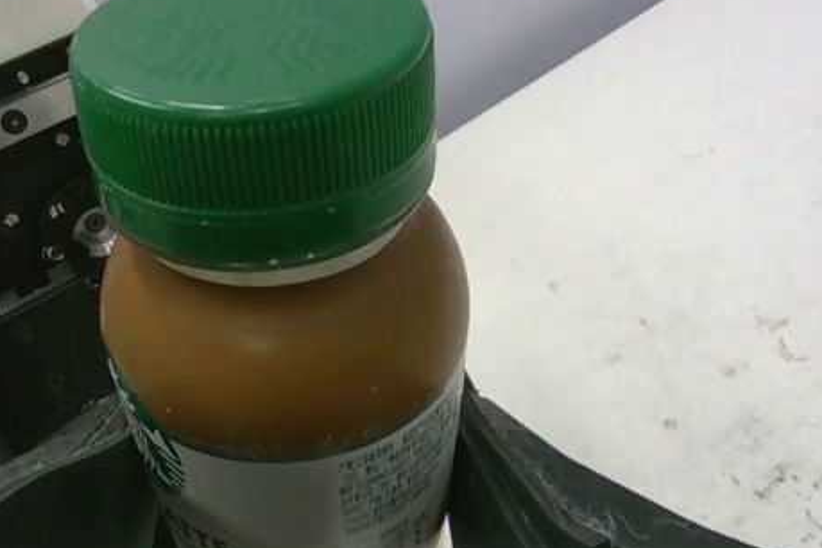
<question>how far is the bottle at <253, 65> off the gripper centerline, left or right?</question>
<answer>Left: 3 mm</answer>
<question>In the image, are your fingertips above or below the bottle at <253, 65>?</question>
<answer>Below</answer>
